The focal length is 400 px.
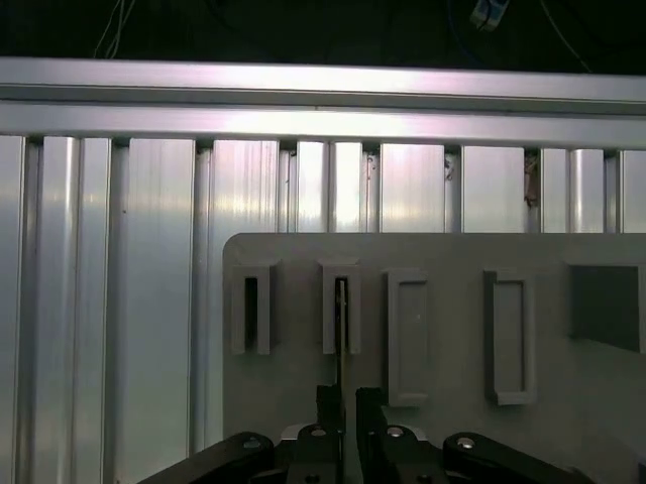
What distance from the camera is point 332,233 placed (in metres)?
0.184

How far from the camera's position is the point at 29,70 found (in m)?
0.186

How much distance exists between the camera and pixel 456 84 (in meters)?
0.193

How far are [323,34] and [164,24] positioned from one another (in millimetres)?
418

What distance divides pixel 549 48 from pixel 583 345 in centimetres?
115.7

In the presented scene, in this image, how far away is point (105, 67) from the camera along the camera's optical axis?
7.40 inches

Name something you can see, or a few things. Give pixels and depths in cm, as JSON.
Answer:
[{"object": "ram", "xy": [342, 313], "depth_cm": 16.3}]

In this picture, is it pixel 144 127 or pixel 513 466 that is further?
pixel 144 127

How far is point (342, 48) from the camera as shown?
3.418 ft

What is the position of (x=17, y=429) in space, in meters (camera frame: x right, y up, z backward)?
(-0.141, -0.084, -0.183)

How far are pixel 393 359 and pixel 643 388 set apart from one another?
12.3 cm

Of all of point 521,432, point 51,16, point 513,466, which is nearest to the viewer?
point 513,466

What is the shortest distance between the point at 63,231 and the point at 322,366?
0.137m

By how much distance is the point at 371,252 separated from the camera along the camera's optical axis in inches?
7.21

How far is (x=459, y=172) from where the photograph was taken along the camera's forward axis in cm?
19.4

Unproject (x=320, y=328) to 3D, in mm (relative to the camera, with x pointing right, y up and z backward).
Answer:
(0, -36, -181)

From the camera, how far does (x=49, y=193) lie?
187 mm

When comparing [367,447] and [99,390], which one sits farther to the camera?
[99,390]
